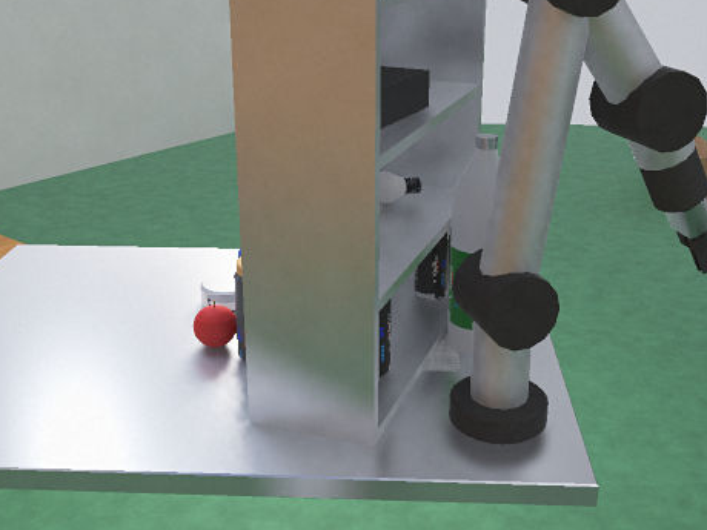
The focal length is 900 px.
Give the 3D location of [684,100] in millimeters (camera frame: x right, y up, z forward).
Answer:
(367, 182, 987)

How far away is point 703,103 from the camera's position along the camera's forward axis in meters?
0.995

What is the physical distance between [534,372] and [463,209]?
245mm

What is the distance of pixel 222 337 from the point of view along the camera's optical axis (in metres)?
1.297

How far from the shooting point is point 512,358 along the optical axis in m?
1.065

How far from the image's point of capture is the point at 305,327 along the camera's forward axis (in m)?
1.055

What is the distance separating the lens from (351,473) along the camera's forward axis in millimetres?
1028

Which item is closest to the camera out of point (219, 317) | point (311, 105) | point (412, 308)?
point (311, 105)

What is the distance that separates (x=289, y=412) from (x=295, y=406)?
0.013m

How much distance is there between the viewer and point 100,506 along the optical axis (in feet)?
6.940

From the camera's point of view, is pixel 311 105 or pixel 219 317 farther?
pixel 219 317

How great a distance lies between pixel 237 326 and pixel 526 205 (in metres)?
0.469

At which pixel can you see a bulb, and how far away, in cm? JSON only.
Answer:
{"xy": [397, 186], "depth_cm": 133.7}

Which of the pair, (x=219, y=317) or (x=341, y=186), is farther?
(x=219, y=317)

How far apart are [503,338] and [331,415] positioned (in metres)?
0.225

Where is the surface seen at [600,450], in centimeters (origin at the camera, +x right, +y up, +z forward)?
(62.8, -47.3, 230.6)

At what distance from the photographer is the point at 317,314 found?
1042 millimetres

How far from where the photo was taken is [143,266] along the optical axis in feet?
5.318
